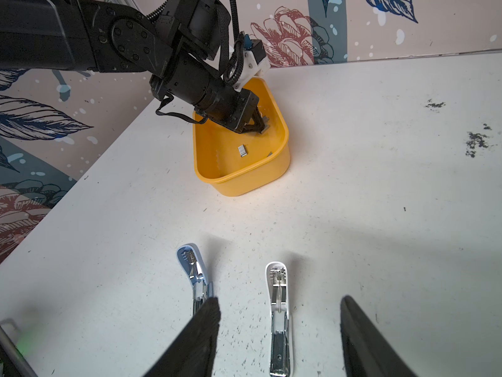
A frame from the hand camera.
<question>Suppose the blue stapler at (195, 277) and the white stapler at (279, 310) switched positions. On which side of the white stapler at (279, 310) would the blue stapler at (195, 277) then be, left or right?</question>
<answer>right</answer>
<question>Suppose a bug flipped the camera feed horizontally. Would the white stapler at (279, 310) then show up to the right or left of the blue stapler at (195, 277)?</question>
<answer>left</answer>
